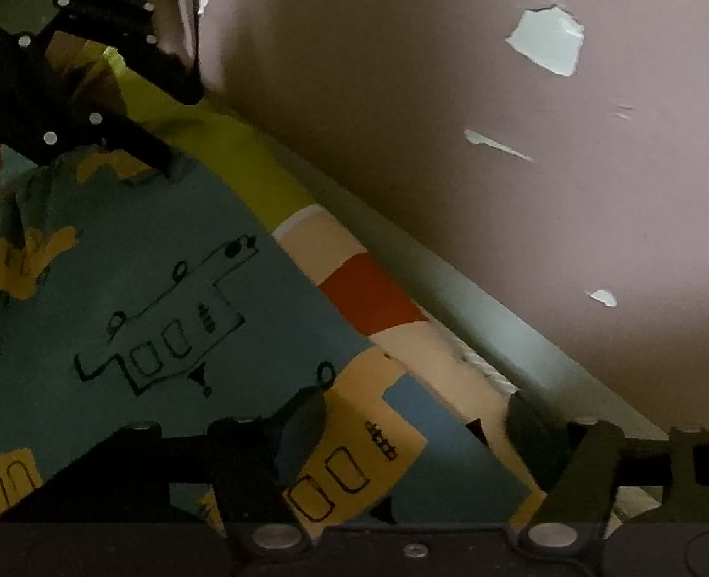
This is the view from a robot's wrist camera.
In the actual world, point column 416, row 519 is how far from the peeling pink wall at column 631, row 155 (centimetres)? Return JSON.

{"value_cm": 14.2}

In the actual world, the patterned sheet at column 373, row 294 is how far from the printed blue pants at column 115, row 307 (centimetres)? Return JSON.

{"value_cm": 12.0}

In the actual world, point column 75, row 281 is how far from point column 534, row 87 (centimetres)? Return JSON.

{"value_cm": 22.8}

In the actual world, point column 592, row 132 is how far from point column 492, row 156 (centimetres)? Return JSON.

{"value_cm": 5.3}

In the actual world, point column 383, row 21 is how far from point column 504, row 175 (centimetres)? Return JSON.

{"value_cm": 9.7}

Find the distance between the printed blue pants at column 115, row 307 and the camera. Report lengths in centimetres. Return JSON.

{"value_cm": 20.1}

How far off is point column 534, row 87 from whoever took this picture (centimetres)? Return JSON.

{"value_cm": 15.7}

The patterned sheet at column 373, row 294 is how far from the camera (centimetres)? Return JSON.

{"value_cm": 19.2}

